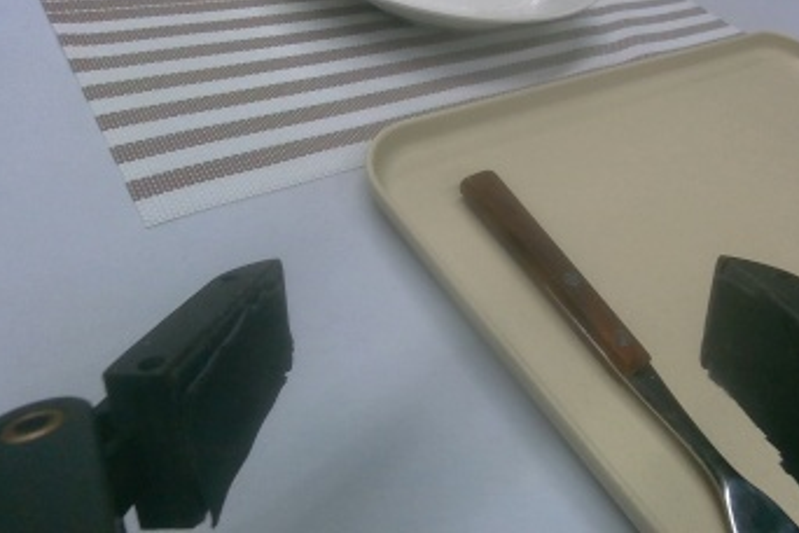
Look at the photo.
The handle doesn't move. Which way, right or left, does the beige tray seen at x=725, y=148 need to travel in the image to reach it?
left

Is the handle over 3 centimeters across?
nope

